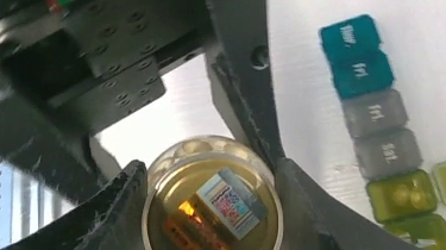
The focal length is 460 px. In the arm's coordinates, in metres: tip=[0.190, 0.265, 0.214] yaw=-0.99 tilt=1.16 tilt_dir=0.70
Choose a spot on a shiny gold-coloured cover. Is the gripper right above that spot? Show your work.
Shiny gold-coloured cover: pixel (214, 229)
Where the gripper would land: (213, 167)
Offset right in the image ≈ 0.005 m
Offset up in the image ≈ -0.020 m
Image right, in the arm's axes = (cos(yaw), sin(yaw)) = (cos(-0.99), sin(-0.99)) = (0.549, -0.836)
Image up, in the arm's axes = (-sin(yaw), cos(yaw)) = (0.836, 0.549)
Move = offset right · image right + offset up · image up = 0.005 · (0.549, -0.836) + (-0.020) · (0.836, 0.549) = (-0.014, -0.015) m
Goal = tip + move = (0.190, 0.265) + (-0.014, -0.015) = (0.176, 0.250) m
Length of the move = √((-0.014)² + (-0.015)²) = 0.021 m
Lined up (within 0.02 m)? 0.021 ≥ 0.02, so no
